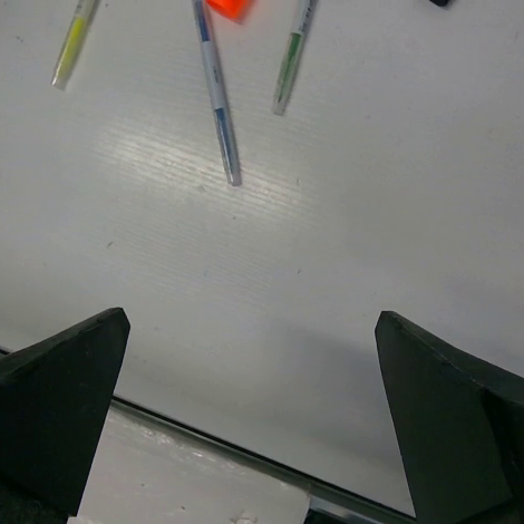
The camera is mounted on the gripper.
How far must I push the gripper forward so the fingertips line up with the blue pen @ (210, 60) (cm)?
about 22.2 cm
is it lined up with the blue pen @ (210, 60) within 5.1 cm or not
yes
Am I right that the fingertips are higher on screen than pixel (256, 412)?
yes
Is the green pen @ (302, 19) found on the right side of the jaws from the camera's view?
yes
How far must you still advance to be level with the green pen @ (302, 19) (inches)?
about 9.2 in
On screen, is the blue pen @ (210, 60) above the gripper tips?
yes
